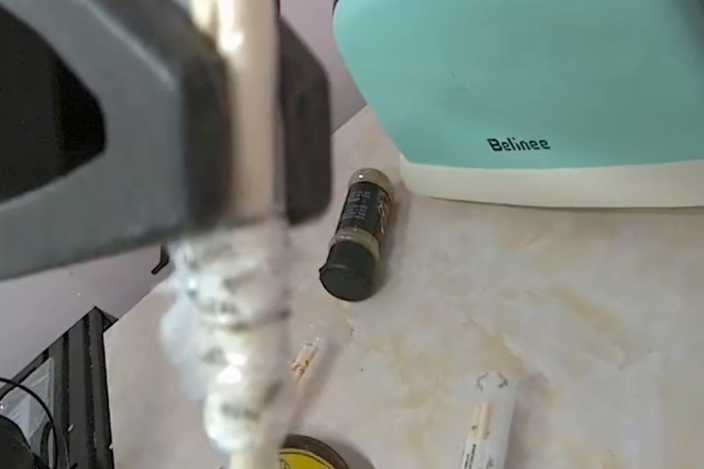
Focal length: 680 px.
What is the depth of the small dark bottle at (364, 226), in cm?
57.2
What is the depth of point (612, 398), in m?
0.363
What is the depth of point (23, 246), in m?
0.098
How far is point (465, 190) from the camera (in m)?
0.519
